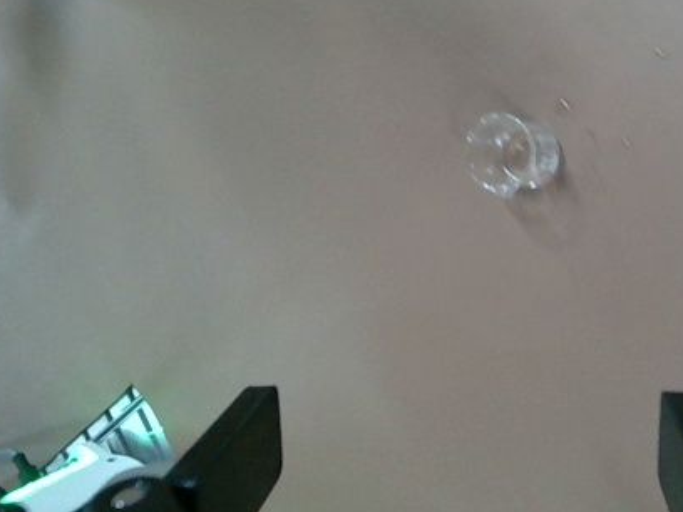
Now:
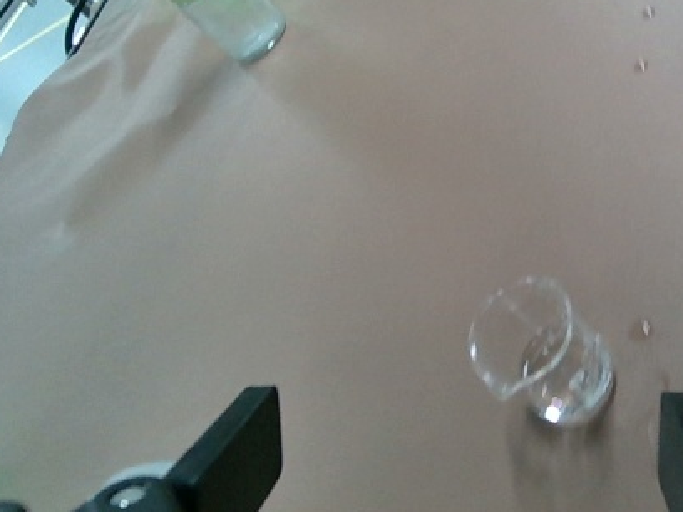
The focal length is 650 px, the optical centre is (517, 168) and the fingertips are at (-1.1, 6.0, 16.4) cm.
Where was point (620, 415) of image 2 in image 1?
[572, 165]
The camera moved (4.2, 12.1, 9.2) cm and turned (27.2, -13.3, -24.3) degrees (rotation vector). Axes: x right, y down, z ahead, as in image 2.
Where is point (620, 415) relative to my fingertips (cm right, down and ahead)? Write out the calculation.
Match in image 1: (572, 165)
Lens distortion: small
Without the rotation = (572, 165) rotated by (-27.2, 13.3, 24.3) degrees = (668, 563)
Disparity in y = 563 − 415 = 148 px
Pixels from centre = 563 − 168 = 395 px
Depth = (focal length × move down − pixels from centre × move ahead) / disparity = (650 × 12.1 − 395 × 9.2) / 148 = (7865 − 3634) / 148 = 4231 / 148 = 28.6 cm
Right of the camera = (x − centre x) × depth / focal length = (620 − 517) × 28.6 / 650 = 4.5 cm
Down from the camera = (y − centre y) × depth / focal length = (415 − 168) × 28.6 / 650 = 10.9 cm
From the fingertips = (right, down, depth) − fingertips = (4.5, 10.9, 28.6) − (-1.1, 6.0, 16.4) = (5.6, 4.9, 12.2) cm
Between the fingers? no
